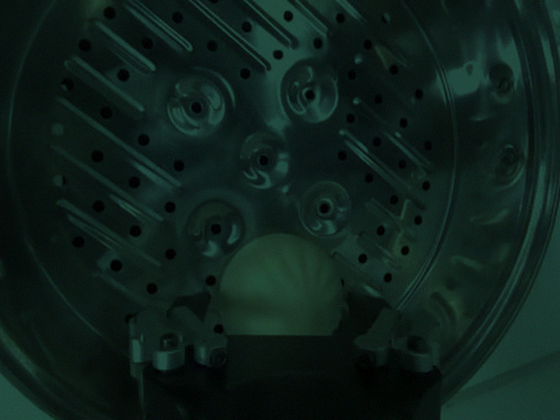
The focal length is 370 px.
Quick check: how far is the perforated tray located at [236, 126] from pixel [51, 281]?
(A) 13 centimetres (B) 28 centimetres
(A) 13 centimetres
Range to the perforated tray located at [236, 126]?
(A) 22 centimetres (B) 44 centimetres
(A) 22 centimetres
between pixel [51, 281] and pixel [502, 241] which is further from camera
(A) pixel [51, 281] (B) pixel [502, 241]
(B) pixel [502, 241]
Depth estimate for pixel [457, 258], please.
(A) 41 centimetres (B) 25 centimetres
(B) 25 centimetres
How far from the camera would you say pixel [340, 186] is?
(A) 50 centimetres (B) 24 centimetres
(B) 24 centimetres
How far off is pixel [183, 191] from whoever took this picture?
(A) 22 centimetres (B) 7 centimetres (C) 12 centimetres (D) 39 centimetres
(A) 22 centimetres
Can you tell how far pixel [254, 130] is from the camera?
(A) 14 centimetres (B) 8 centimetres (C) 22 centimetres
(C) 22 centimetres
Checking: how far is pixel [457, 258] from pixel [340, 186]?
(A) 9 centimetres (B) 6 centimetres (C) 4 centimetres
(A) 9 centimetres
